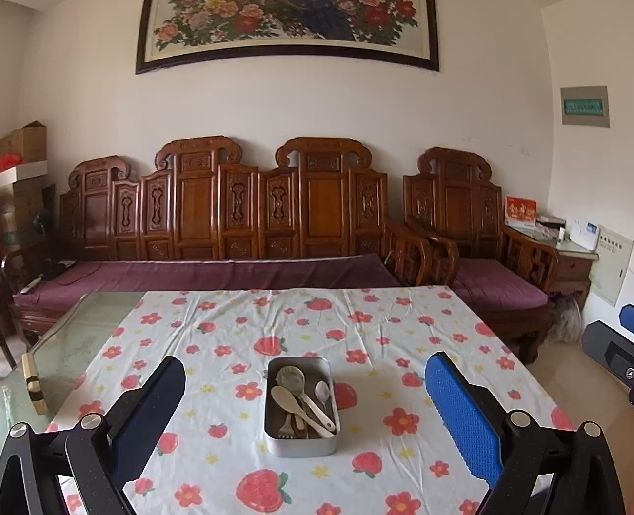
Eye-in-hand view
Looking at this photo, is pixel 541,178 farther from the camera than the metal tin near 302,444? Yes
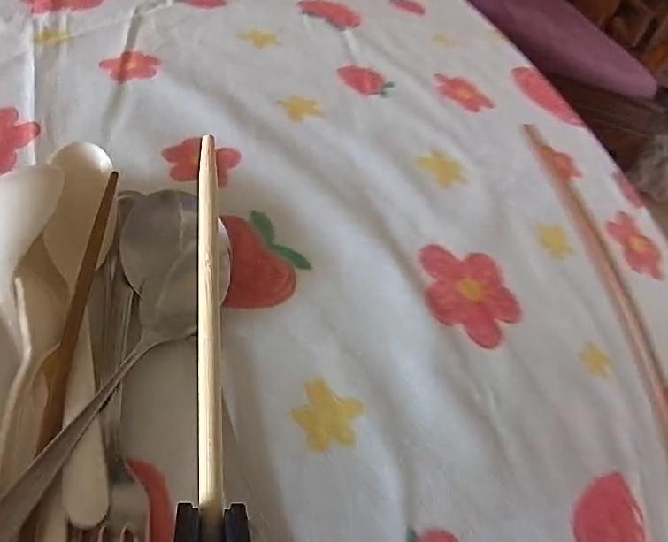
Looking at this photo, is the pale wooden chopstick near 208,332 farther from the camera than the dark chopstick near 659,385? No
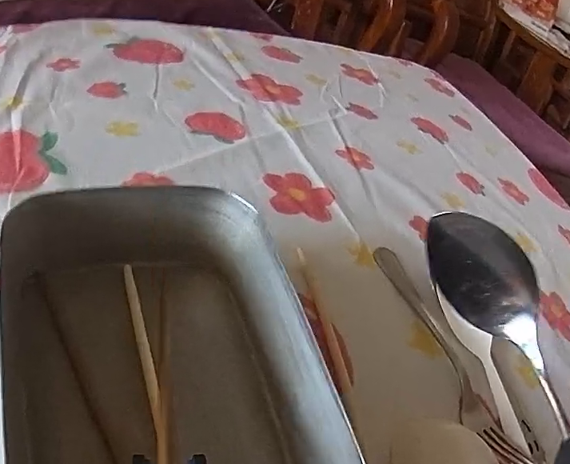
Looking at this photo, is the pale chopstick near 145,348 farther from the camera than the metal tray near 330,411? Yes
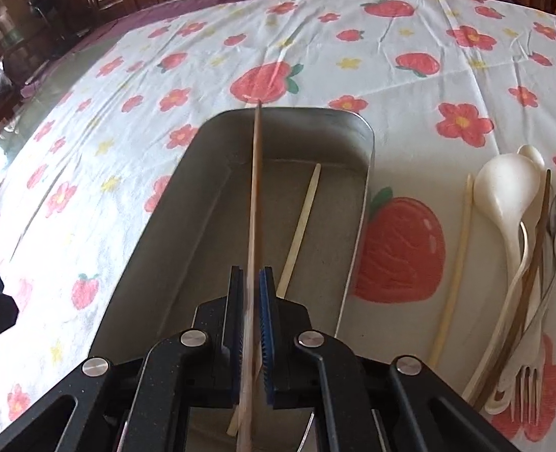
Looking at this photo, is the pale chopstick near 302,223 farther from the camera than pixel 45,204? No
